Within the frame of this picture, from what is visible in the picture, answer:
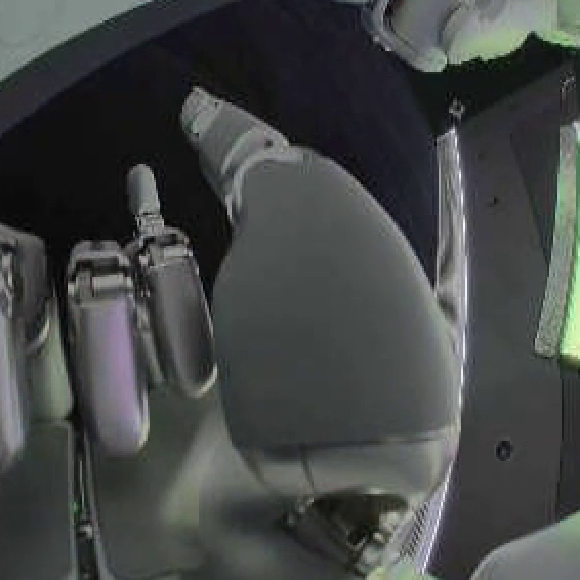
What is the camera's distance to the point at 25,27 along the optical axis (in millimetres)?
95

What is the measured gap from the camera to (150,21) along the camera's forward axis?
25.4cm

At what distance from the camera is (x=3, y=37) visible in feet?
0.270

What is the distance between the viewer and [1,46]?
0.085m

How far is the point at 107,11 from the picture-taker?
16.3 centimetres

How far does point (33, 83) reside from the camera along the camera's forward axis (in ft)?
0.511

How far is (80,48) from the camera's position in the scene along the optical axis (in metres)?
0.183

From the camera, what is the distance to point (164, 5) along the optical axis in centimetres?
25.0

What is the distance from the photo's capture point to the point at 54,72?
17.3 centimetres

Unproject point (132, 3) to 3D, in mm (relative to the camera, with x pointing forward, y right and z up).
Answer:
(183, -154, 234)

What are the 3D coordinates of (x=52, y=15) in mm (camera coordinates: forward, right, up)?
(110, -177, 165)
